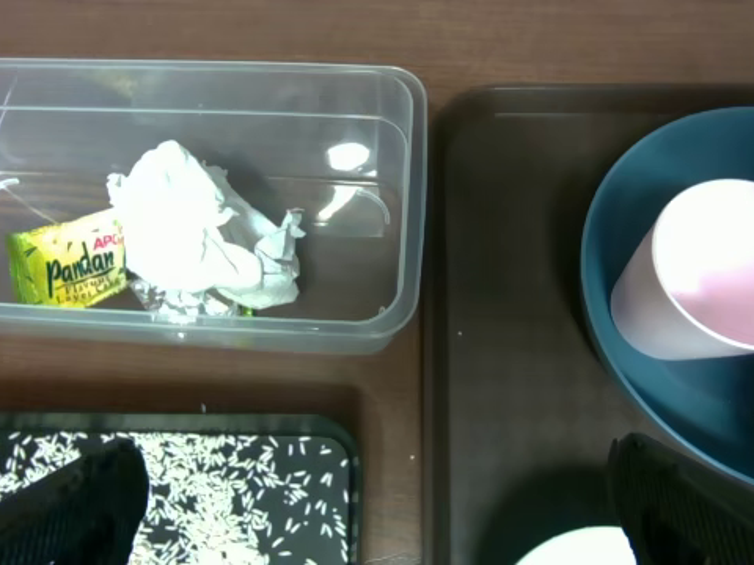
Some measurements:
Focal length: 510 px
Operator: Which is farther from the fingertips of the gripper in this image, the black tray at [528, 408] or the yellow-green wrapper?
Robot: the yellow-green wrapper
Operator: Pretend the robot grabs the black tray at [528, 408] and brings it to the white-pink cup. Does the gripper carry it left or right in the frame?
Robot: right
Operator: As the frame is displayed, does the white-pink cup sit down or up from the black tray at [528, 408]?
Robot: up
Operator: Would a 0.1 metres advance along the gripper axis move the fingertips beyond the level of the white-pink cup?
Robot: no
